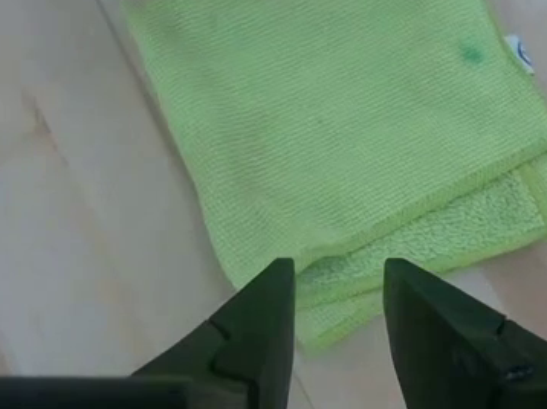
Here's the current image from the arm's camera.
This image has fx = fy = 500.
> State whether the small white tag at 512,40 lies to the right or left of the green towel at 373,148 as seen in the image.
Right.
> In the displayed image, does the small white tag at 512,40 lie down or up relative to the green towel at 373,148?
Up.
